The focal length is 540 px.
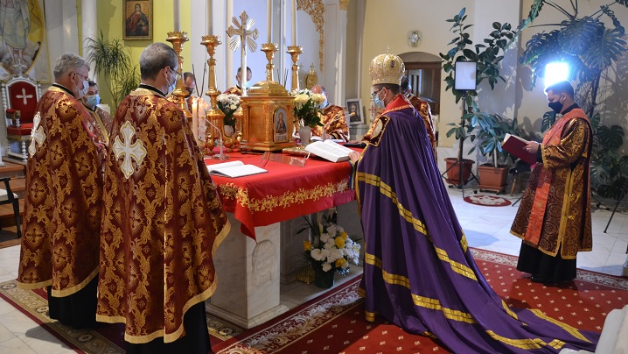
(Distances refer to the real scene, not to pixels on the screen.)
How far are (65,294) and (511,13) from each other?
9316 millimetres

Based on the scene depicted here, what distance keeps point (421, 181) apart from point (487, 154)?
7202 millimetres

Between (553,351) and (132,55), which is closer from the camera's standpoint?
(553,351)

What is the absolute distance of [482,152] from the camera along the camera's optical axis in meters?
10.2

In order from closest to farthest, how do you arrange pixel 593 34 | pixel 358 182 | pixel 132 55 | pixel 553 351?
pixel 553 351 < pixel 358 182 < pixel 593 34 < pixel 132 55

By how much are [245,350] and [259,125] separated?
1948mm

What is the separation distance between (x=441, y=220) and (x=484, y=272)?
1.90m

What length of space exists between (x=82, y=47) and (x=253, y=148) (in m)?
6.68

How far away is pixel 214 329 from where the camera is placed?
4039 millimetres

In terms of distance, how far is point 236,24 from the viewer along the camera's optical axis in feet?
15.8

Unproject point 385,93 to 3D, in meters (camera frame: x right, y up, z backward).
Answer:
(0.57, 0.66, -4.26)

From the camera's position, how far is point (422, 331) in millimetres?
3979

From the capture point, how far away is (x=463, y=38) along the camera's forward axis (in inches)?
395

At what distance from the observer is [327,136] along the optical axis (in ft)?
20.1

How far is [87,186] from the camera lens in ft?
12.7

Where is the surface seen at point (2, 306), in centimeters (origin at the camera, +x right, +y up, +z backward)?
(-263, -109, -452)

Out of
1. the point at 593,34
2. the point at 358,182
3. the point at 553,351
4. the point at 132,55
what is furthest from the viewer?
the point at 132,55

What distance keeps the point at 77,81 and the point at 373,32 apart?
387 inches

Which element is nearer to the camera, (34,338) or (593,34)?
(34,338)

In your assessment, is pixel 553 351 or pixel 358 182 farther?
pixel 358 182

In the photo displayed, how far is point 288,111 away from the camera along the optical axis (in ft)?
15.9

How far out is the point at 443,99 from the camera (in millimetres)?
11703

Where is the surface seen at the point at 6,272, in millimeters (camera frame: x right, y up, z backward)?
(-3055, -952, -5332)
